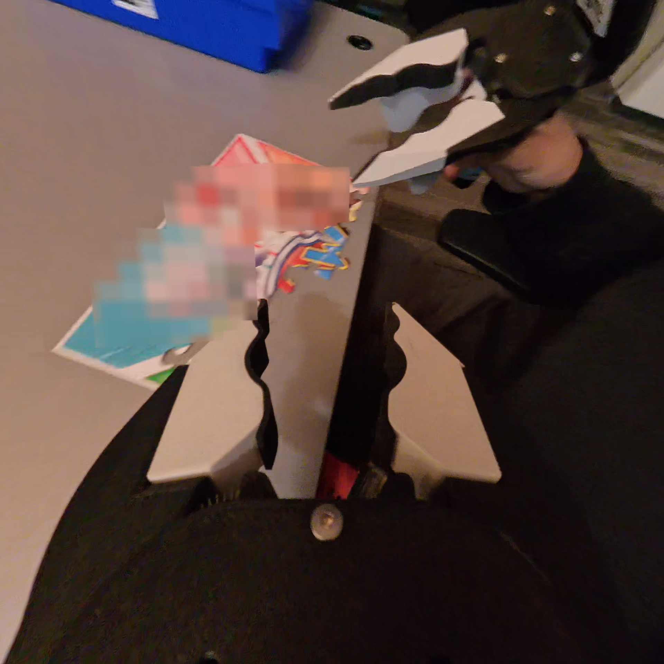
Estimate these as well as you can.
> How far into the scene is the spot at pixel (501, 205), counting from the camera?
Around 29.0 cm.
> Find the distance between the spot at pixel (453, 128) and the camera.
Around 18.6 cm.
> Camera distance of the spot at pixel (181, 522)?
Around 5.0 cm.
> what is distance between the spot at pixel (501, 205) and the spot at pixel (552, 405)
Around 22.1 cm.
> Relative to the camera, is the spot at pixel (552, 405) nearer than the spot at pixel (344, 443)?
Yes.
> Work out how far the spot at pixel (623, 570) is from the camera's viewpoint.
Around 12.1 cm.
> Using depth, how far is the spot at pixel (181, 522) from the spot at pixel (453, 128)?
Around 24.3 cm.
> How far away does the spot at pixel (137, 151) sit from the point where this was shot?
Around 23.2 cm.
